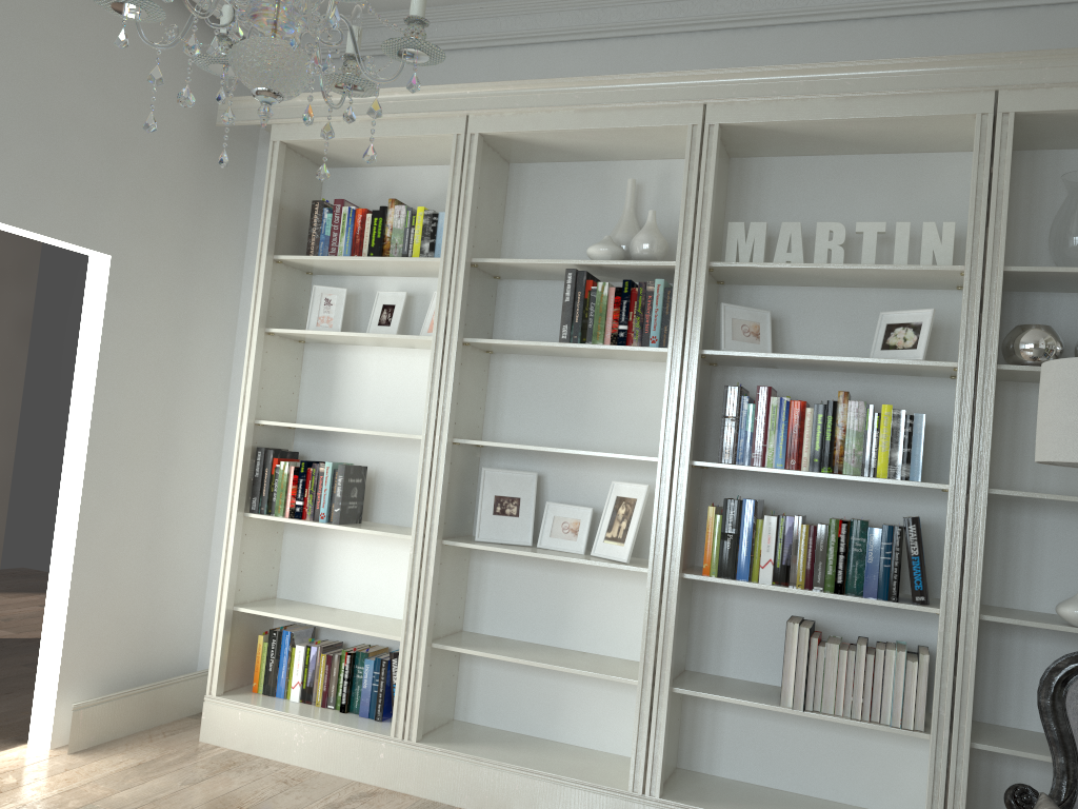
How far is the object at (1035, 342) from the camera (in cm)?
309.8
